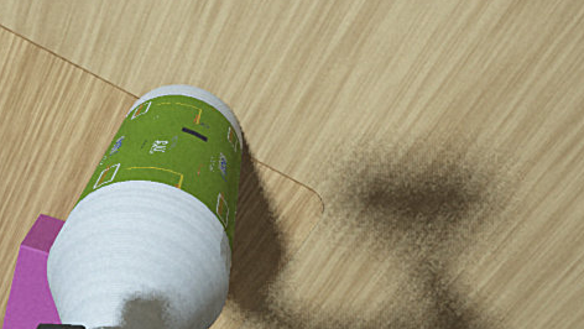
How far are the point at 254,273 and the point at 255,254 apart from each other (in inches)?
0.58

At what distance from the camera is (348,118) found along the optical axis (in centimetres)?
31.0

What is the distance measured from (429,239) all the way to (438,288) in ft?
0.12

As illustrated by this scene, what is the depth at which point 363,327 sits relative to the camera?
0.38m

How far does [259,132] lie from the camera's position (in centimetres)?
31.2

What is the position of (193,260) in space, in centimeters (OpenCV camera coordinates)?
(-3.2, 3.1, 18.8)

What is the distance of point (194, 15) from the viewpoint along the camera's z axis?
0.28 m

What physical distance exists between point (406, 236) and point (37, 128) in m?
0.21

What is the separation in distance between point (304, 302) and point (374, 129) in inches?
4.82

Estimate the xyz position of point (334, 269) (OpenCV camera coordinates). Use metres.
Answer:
(0.026, 0.063, 0.353)

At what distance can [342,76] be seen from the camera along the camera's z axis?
11.78 inches

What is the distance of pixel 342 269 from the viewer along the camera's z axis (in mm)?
354

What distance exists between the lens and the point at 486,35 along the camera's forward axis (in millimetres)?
293

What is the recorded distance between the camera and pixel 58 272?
7.31 inches
